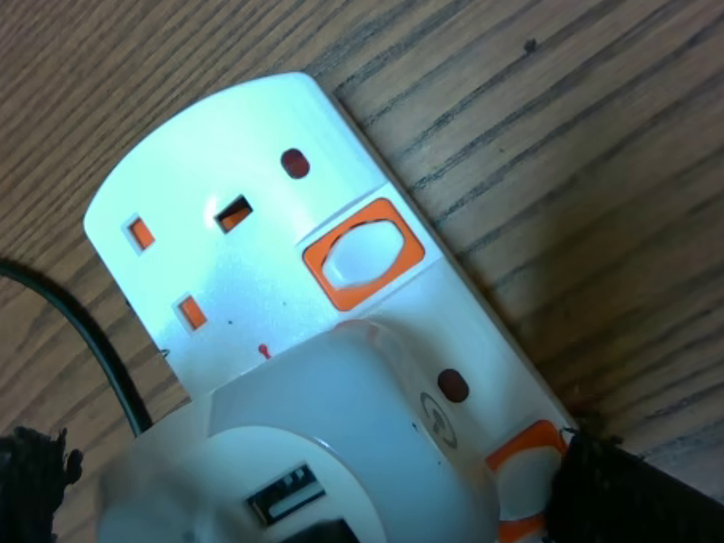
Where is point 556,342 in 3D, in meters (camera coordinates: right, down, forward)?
(0.044, 0.016, 0.122)

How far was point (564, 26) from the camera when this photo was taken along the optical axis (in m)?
0.116

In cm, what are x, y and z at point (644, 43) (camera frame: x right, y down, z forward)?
(5.9, -4.8, 11.3)

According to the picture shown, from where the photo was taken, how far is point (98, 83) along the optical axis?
0.144 m

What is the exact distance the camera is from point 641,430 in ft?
0.392

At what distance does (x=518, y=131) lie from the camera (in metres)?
0.120

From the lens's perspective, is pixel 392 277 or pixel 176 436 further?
pixel 392 277

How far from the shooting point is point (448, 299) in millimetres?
106

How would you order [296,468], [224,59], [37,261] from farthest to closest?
[37,261]
[224,59]
[296,468]

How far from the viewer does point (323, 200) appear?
0.106 meters

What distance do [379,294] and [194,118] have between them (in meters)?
0.055

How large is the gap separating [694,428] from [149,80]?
0.159 meters

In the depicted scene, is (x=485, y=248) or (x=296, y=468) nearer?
(x=296, y=468)

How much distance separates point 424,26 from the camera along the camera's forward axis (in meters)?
0.122

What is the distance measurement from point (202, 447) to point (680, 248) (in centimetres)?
10.3

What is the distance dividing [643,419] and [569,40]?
0.084 metres

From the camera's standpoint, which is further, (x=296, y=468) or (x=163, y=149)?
(x=163, y=149)

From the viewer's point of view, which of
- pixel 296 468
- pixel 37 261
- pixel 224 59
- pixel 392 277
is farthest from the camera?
pixel 37 261

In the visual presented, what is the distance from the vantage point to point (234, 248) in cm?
10.9

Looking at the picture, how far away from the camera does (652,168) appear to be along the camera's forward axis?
0.376ft

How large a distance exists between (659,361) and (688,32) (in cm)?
6.8

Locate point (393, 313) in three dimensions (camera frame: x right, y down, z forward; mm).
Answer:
(6, 8, 105)

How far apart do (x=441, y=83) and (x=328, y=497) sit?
0.307ft
